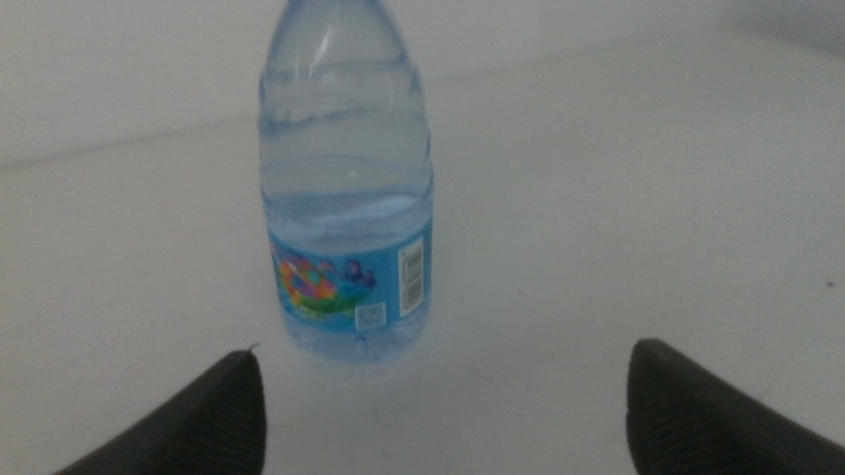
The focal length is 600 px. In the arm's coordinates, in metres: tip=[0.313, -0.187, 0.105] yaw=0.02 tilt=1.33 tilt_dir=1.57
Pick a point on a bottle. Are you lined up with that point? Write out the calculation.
Bottle: pixel (376, 202)
Where the gripper would land if lowered straight down: below the image
Gap right in the image ≈ -0.018 m
Gap up in the image ≈ 0.101 m
Image right, in the arm's axes = (cos(yaw), sin(yaw)) = (cos(0.02), sin(0.02)) = (1.000, 0.020)
Image up, in the arm's axes = (-sin(yaw), cos(yaw)) = (-0.020, 1.000)
Move = gap right × image right + gap up × image up = -0.018 × (1.000, 0.020) + 0.101 × (-0.020, 1.000) = (-0.020, 0.101) m
New position = tip + move = (0.313, -0.187) + (-0.020, 0.101) = (0.293, -0.086) m
Length of the move = √((-0.020)² + 0.101²) = 0.103 m
Lined up (within 0.02 m)? 0.103 ≥ 0.02, so no
